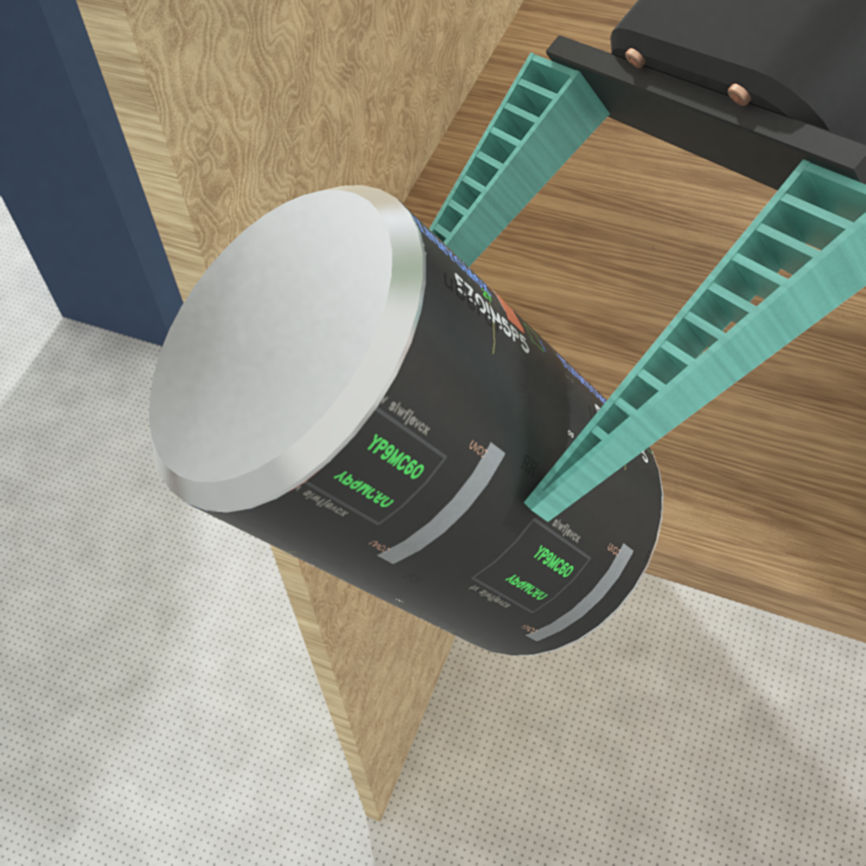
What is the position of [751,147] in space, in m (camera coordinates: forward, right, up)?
(0.206, 0.067, 0.060)

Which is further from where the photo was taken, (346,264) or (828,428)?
(828,428)

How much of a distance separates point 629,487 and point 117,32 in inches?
10.03

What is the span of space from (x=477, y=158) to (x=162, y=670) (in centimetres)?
124.6

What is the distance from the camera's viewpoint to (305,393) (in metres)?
0.18

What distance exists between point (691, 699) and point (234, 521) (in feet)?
4.07

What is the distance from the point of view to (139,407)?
1644 mm

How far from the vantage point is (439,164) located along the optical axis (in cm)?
69.2

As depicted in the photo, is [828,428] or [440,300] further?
[828,428]

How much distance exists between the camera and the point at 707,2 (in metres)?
0.21

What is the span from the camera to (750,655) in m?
1.35

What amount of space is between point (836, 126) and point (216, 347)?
13.3 cm

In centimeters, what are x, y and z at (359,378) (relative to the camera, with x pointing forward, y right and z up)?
(17.1, -1.3, 0.9)

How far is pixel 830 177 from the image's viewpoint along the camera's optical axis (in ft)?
0.61

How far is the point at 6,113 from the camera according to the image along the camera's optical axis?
54.08 inches

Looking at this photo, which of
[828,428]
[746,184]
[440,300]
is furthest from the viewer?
[746,184]

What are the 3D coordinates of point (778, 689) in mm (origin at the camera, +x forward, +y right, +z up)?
(1322, 467, -346)

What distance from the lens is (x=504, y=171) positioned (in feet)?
0.82

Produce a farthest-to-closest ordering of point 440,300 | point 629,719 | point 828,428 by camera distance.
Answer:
point 629,719 → point 828,428 → point 440,300

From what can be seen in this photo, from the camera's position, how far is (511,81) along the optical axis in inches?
29.32

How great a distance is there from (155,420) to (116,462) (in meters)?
1.45

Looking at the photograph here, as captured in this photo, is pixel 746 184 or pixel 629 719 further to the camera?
pixel 629 719

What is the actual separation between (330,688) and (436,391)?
0.74m
